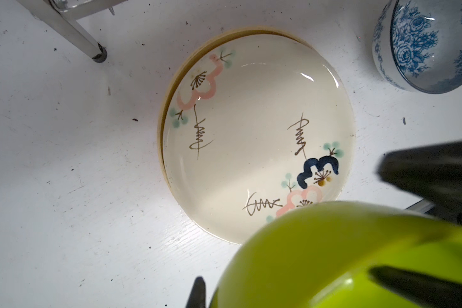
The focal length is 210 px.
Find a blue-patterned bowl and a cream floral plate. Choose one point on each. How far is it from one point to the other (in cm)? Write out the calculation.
Blue-patterned bowl: pixel (431, 34), depth: about 25.4 cm
Cream floral plate: pixel (257, 127), depth: about 22.9 cm
Gap across the image: about 23.8 cm
Depth gap = 25.4 - 22.9 = 2.5 cm
Total distance = sqrt(gap across the image^2 + depth gap^2) = sqrt(23.8^2 + 2.5^2) = 23.9 cm
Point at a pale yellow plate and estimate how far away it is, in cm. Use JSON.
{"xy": [163, 116], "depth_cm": 20.1}
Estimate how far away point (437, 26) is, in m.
0.25
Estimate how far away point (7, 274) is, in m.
0.24
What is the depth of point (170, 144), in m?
0.21
